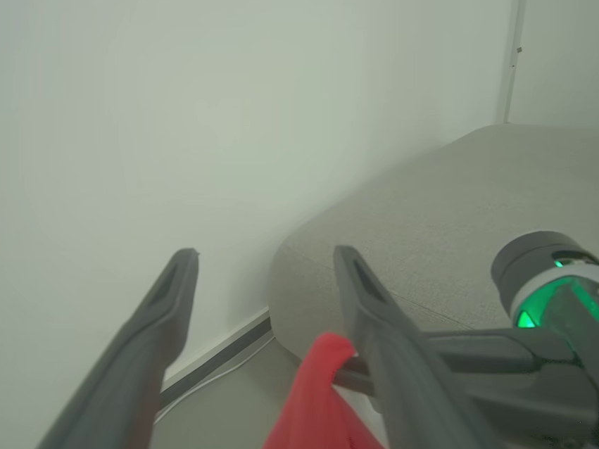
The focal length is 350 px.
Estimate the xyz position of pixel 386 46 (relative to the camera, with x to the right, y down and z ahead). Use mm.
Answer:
(226, -466, 916)

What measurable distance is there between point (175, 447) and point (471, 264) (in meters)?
0.639

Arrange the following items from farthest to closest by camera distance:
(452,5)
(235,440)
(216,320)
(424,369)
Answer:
(452,5) > (216,320) > (235,440) > (424,369)

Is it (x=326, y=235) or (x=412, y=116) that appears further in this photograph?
(x=412, y=116)

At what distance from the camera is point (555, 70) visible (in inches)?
44.46

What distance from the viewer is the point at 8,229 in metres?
0.440

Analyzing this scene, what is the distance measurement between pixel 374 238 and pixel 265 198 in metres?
0.281

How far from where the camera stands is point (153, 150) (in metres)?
0.565

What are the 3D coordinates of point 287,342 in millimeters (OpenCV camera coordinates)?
(-22, 223, 644)

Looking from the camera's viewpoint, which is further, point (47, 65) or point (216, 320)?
point (216, 320)

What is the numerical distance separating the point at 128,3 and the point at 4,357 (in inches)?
22.27

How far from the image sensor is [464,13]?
113.5 cm

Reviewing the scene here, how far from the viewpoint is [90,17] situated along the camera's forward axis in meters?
0.447

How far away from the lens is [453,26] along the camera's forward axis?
44.06 inches

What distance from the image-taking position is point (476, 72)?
1.243 meters

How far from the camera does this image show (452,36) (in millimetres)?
1137

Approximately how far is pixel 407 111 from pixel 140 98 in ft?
2.807

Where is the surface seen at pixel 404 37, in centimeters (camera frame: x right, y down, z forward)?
(28.7, -51.3, 96.1)

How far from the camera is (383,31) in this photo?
0.883 meters

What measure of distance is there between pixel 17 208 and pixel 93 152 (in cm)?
13.1

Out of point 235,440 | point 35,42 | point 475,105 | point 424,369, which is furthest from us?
point 475,105

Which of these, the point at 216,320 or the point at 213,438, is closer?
the point at 213,438

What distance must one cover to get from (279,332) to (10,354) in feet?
1.458
